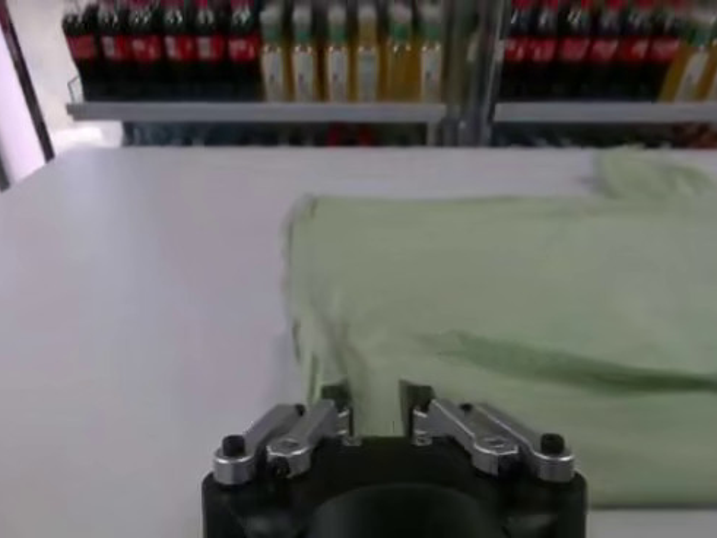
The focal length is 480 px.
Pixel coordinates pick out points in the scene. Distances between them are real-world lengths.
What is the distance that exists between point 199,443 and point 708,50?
1388 millimetres

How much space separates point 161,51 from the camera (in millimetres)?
1073

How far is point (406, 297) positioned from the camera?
37.3cm

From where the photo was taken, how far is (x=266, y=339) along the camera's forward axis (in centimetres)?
33.6

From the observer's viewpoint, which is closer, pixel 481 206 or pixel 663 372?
pixel 663 372

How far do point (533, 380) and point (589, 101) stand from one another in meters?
1.07

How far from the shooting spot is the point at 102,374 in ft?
1.00

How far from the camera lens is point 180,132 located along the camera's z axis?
1359mm

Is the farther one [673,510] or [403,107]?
[403,107]

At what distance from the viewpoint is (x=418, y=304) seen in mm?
366

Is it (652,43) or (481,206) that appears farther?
(652,43)

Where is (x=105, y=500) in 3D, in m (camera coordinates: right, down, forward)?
(-0.126, 0.115, 0.234)

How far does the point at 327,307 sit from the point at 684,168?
0.51 metres

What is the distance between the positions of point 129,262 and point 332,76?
2.752 ft

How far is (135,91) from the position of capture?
1.11 m

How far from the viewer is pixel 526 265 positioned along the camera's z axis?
1.370ft

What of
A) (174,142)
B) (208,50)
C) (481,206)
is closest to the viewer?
(481,206)

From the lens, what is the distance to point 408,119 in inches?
45.65

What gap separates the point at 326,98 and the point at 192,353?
945 millimetres

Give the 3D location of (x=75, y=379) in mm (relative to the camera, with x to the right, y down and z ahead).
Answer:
(-180, 70, 300)

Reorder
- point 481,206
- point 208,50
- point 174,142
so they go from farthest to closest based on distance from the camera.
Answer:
point 174,142, point 208,50, point 481,206

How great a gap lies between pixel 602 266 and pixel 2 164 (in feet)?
7.13

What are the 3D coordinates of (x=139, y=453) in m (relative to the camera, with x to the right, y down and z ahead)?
(-0.120, 0.101, 0.257)
